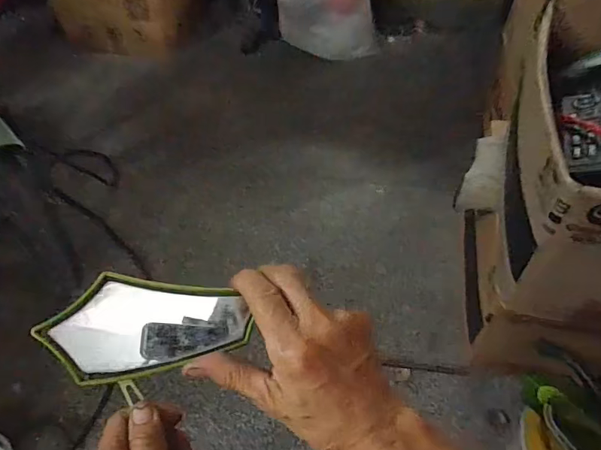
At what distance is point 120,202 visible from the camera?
1.09 m

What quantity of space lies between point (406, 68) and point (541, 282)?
1.10 m

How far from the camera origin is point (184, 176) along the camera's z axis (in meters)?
1.19

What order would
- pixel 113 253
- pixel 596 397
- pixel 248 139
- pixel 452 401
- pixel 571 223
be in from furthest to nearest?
pixel 248 139, pixel 113 253, pixel 452 401, pixel 596 397, pixel 571 223

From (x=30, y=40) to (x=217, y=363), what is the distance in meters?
1.29

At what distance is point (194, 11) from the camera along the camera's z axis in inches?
61.98

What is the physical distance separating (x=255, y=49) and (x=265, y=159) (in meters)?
0.57

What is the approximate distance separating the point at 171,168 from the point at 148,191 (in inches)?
4.16

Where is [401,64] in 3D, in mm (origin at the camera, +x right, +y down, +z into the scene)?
(313, -509, 1527)

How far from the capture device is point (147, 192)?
1.13 meters

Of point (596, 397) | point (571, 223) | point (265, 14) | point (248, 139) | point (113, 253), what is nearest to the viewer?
point (571, 223)

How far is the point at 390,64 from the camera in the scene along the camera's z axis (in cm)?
153.2

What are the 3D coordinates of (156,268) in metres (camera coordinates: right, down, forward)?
(-0.324, 0.100, 0.978)

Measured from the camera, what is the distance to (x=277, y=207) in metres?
1.12

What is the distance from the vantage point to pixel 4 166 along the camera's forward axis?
2.493 feet

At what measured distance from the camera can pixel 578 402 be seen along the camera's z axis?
605mm

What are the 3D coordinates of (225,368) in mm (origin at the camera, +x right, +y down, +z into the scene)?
(-48, 90, 271)

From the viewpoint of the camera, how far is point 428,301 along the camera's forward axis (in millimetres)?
915

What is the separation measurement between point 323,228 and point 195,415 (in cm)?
50.3

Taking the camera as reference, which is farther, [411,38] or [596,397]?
[411,38]

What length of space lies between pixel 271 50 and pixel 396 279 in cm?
100.7

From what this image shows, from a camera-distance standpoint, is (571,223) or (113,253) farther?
(113,253)

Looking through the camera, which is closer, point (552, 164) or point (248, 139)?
point (552, 164)
